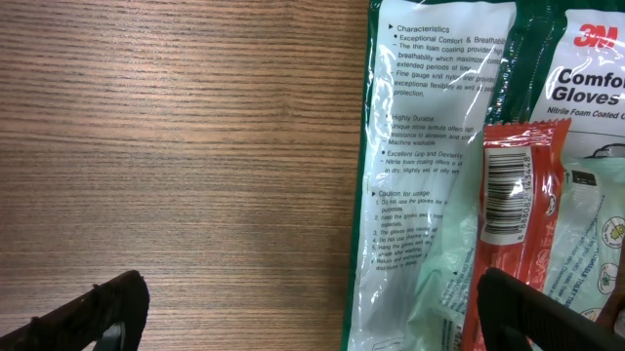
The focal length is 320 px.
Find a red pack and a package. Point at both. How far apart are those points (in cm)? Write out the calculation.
Red pack: pixel (523, 170), depth: about 9.9 cm
Package: pixel (437, 39), depth: about 12.4 cm
Offset across the image: about 5.5 cm
Depth offset = 12.4 - 9.9 = 2.5 cm
Total distance = sqrt(offset across the image^2 + depth offset^2) = sqrt(5.5^2 + 2.5^2) = 6.0 cm
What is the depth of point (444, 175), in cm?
13.9
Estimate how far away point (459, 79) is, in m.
0.127
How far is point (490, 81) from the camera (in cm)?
12.8
